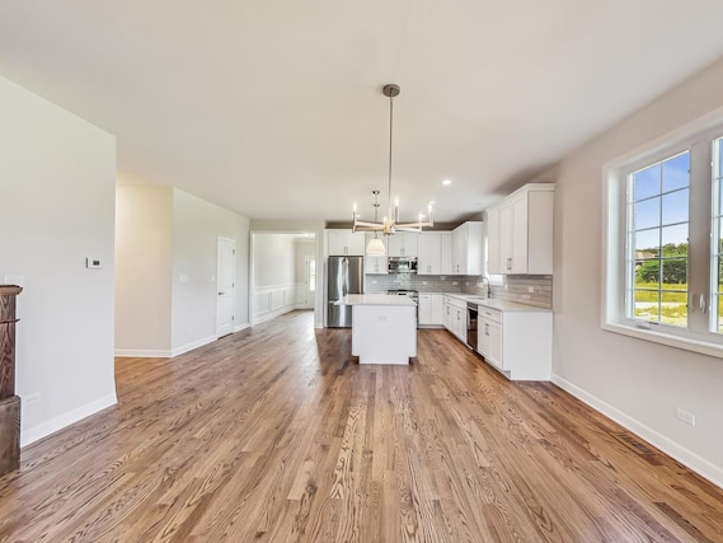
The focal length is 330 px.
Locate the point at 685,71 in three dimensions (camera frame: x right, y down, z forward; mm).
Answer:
(2089, -1285, 2097)

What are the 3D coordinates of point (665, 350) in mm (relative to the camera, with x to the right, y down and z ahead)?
(2232, 579, 2394)

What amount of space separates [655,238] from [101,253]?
16.0 ft

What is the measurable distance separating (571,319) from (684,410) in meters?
1.43

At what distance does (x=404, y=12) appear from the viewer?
1685 mm

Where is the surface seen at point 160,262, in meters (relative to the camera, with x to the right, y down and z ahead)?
(-3.02, -0.13, 5.10)

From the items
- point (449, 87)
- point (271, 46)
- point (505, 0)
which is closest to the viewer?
point (505, 0)

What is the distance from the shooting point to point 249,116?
281 centimetres

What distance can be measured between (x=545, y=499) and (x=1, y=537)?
9.14 ft

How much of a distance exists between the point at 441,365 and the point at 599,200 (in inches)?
110

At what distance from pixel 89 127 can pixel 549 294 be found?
5.12 metres

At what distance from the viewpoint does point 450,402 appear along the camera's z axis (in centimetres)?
332

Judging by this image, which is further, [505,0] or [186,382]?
[186,382]

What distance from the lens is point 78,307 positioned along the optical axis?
2965 millimetres

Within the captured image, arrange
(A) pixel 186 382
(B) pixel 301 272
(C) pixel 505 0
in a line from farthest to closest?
1. (B) pixel 301 272
2. (A) pixel 186 382
3. (C) pixel 505 0

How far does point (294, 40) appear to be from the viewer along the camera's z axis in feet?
6.23

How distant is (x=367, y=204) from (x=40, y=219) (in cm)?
433

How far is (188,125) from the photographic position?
2994mm

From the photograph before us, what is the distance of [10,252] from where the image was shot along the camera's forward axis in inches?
96.4

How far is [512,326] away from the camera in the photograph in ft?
13.1

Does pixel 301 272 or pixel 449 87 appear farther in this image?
pixel 301 272

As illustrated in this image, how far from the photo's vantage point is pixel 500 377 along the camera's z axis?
13.6 feet

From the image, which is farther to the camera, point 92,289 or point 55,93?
point 92,289
